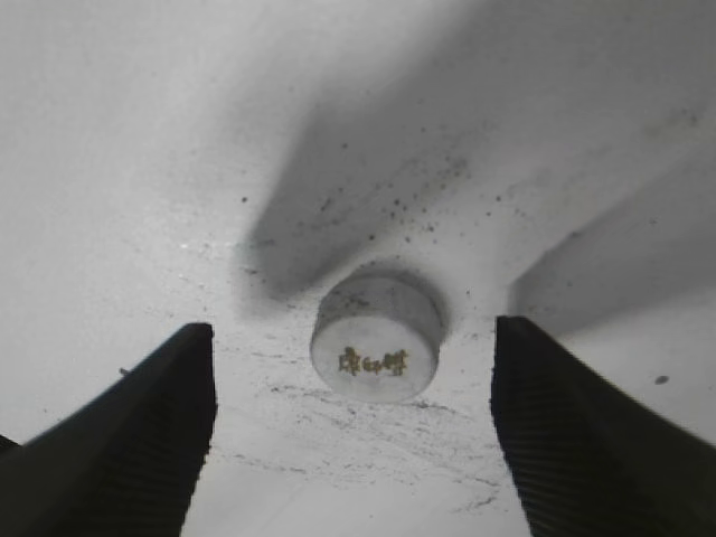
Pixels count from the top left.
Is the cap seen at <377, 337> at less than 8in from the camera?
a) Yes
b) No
a) Yes

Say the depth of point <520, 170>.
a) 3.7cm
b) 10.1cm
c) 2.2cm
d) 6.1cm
b) 10.1cm

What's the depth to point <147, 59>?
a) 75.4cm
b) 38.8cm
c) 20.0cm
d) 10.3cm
d) 10.3cm

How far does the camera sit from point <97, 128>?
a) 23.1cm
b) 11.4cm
b) 11.4cm

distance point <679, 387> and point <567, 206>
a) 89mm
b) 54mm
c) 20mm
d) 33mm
b) 54mm

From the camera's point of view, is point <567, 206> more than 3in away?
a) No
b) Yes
b) Yes

